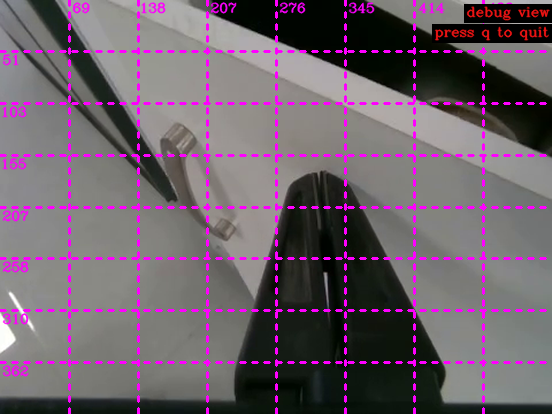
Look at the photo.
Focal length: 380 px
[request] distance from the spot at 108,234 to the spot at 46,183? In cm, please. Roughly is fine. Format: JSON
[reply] {"answer_cm": 29}
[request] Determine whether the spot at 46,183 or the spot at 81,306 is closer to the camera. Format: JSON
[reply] {"answer": "spot at 81,306"}
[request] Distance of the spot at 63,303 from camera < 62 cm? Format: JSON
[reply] {"answer": false}
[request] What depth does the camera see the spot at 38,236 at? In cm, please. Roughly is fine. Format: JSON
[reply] {"answer_cm": 109}
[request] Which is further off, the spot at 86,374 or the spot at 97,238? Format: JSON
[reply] {"answer": "spot at 97,238"}
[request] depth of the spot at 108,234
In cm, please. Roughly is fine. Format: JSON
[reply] {"answer_cm": 107}
